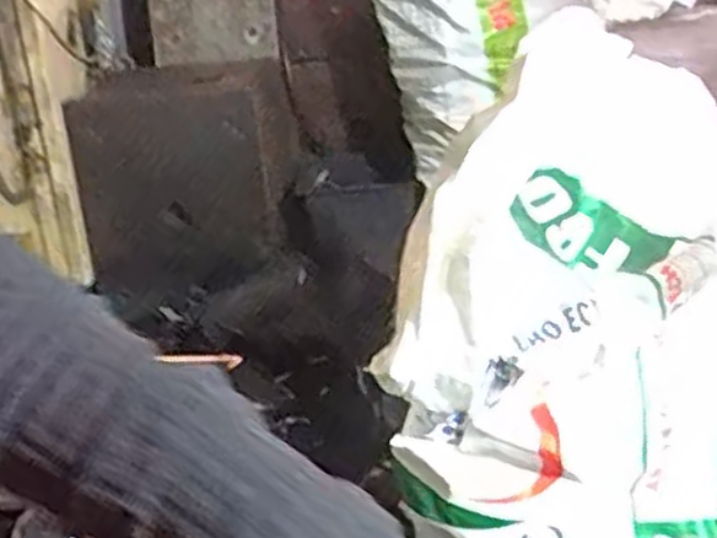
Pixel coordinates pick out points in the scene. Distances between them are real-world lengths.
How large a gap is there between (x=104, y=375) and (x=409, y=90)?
54.23 inches

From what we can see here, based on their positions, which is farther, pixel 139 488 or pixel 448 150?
pixel 448 150

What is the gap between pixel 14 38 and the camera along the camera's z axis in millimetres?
1539

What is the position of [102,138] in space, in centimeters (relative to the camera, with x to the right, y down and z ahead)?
(-49.2, -25.1, 171.2)

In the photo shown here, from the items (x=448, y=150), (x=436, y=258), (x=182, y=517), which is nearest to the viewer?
(x=182, y=517)

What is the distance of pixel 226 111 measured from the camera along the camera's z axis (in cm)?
180.1

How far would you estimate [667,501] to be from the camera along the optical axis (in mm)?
829

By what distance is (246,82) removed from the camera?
179.7cm

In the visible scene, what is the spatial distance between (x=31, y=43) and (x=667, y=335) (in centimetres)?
121.0

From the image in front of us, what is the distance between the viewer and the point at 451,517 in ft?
2.879

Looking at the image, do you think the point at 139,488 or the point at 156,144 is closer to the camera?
the point at 139,488

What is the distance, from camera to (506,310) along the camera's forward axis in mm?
929

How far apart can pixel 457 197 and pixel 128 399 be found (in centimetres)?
48.9

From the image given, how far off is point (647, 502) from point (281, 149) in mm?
1154

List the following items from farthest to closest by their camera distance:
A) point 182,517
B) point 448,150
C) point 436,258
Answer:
point 448,150, point 436,258, point 182,517

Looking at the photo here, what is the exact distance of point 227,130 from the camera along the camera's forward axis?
5.887 feet

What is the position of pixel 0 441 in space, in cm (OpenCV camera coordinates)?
(-12.9, 6.2, 32.4)

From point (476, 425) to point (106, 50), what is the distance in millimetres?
1271

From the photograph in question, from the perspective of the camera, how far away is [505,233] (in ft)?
2.865

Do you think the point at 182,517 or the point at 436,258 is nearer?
the point at 182,517

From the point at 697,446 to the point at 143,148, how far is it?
124.5 cm

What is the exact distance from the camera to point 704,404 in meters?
0.808

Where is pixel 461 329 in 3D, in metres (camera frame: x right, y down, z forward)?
(0.089, 0.052, 0.797)
